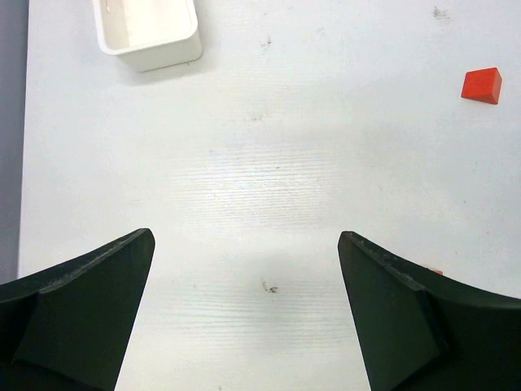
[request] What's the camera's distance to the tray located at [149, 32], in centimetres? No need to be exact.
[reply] 37 cm
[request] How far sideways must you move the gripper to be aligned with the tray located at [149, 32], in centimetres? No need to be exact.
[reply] 12 cm to the left
